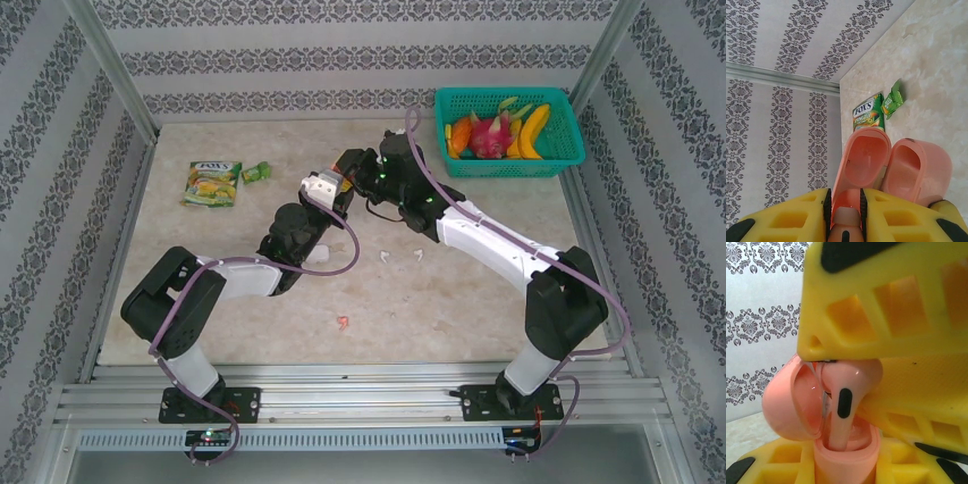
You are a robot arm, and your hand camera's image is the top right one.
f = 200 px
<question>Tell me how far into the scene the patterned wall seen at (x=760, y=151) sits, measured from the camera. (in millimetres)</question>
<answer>The depth is 622 millimetres.</answer>
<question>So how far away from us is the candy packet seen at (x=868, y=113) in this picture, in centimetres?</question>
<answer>That's 51.6 centimetres.</answer>
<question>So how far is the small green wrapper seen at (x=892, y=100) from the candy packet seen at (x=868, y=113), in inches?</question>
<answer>About 3.6 inches, straight-line.</answer>
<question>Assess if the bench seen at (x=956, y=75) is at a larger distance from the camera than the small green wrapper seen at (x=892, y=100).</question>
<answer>no</answer>
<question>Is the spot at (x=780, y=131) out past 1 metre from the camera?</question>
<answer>no</answer>
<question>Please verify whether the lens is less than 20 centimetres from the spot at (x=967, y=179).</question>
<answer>no</answer>
